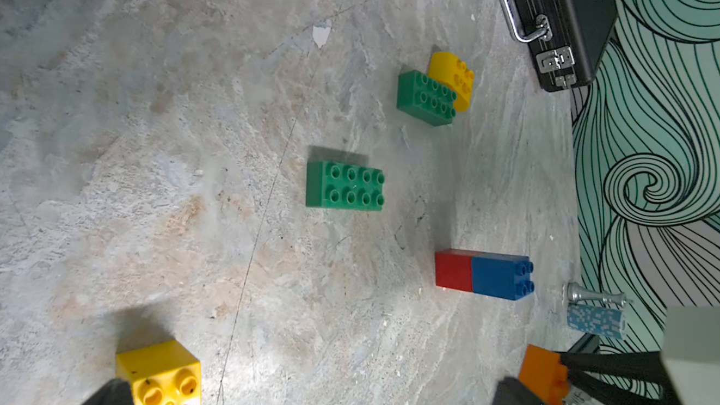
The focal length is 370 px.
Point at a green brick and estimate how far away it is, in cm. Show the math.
Position in the image: (342, 184)
Edge pixels: (343, 208), (346, 164)
Span in pixels = √((346 - 343)² + (208 - 164)²) = 44 px
Real span ≈ 3.1 cm
Distance from the camera = focal length · real span / span in pixels = 370 · 3.1 / 44 = 26.1 cm
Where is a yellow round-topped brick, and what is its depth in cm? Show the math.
Position in the image: (447, 69)
Edge pixels: (434, 53), (470, 99)
Span in pixels = √((470 - 434)² + (99 - 53)²) = 58 px
Real span ≈ 6.0 cm
Distance from the camera = focal length · real span / span in pixels = 370 · 6.0 / 58 = 38.3 cm
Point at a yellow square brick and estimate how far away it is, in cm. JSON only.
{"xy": [160, 370], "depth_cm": 17.5}
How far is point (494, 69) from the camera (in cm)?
46.8
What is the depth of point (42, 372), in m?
0.174
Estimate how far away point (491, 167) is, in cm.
45.5
